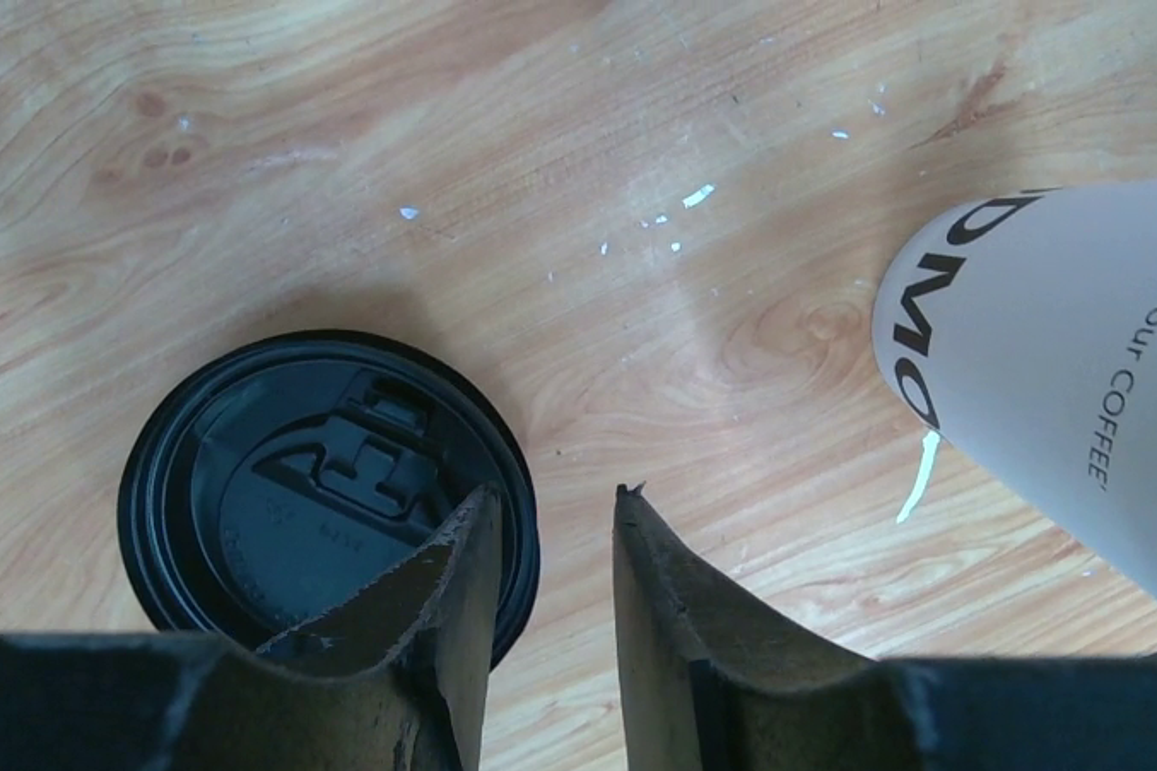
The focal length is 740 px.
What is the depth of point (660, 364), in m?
0.19
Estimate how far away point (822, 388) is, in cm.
20.3
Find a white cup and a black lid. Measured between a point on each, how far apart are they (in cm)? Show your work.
White cup: pixel (1075, 306), depth ≈ 12.6 cm
Black lid: pixel (317, 448), depth ≈ 16.7 cm
Offset in the image plane ≈ 14.6 cm
Depth offset = 16.7 - 12.6 = 4.1 cm
Total distance = √(offset in the image plane² + depth offset²) = √(14.6² + 4.1²) = 15.2 cm
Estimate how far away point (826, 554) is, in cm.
22.1
